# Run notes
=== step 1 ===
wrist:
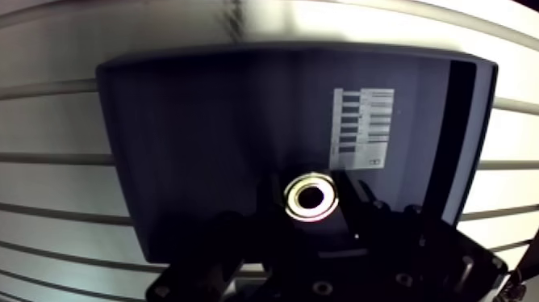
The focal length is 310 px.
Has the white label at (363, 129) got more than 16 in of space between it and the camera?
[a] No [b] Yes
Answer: a
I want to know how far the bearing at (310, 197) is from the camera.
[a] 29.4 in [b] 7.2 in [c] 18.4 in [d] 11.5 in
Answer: b
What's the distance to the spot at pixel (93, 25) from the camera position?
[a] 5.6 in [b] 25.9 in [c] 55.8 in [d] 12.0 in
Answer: a
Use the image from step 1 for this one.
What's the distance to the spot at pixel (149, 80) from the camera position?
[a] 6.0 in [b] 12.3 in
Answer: a
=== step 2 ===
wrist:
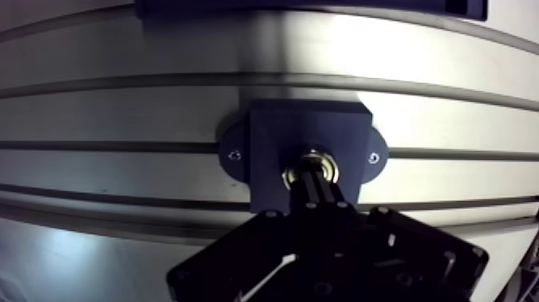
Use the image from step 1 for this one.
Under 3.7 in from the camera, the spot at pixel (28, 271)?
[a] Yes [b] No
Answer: b
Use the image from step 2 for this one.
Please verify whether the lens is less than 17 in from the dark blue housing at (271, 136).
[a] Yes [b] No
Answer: a
